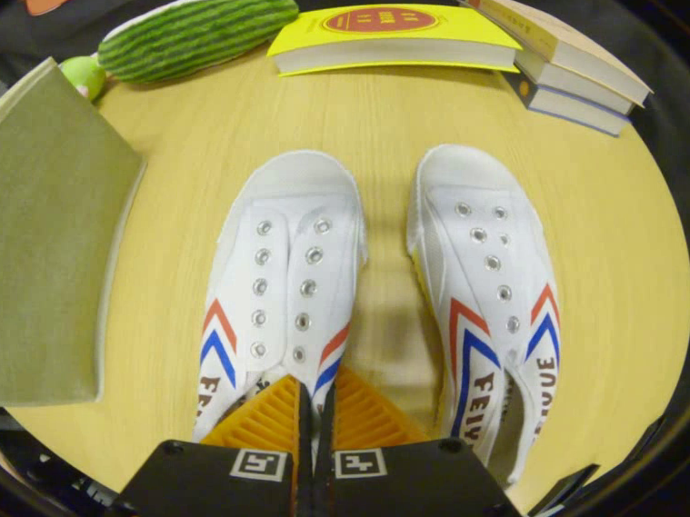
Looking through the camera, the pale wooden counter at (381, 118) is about 9 inches away.
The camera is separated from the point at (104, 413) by 6 inches.
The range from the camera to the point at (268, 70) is 11 inches.
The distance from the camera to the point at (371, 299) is 7 inches.
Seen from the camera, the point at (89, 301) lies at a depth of 7 inches.
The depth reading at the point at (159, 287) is 7 inches.
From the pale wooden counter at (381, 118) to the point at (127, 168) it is 10 inches.
